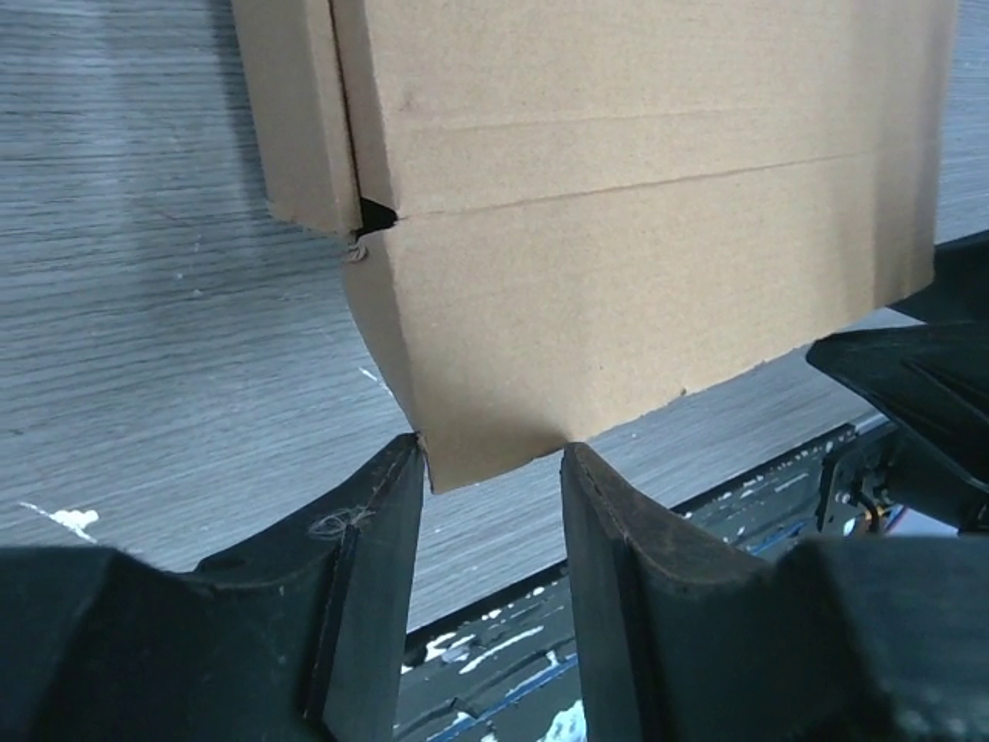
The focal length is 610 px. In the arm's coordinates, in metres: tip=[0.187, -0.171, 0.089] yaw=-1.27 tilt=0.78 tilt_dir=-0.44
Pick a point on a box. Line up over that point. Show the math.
Box: pixel (618, 201)
Where the gripper would land: (486, 442)
Offset right in the picture ≈ 0.035 m
Offset up in the picture ≈ 0.057 m
Picture right, in the arm's axes = (cos(yaw), sin(yaw)) = (cos(-1.27), sin(-1.27)) = (0.296, -0.955)
Picture up, in the arm's axes = (-sin(yaw), cos(yaw)) = (0.955, 0.296)
Move = offset right × picture right + offset up × picture up = 0.035 × (0.296, -0.955) + 0.057 × (0.955, 0.296) = (0.065, -0.017) m
Target = tip + move = (0.187, -0.171) + (0.065, -0.017) = (0.252, -0.188) m
Length of the move = √(0.065² + (-0.017)²) = 0.067 m
Lined up already (within 0.02 m)? 0.067 ≥ 0.02, so no
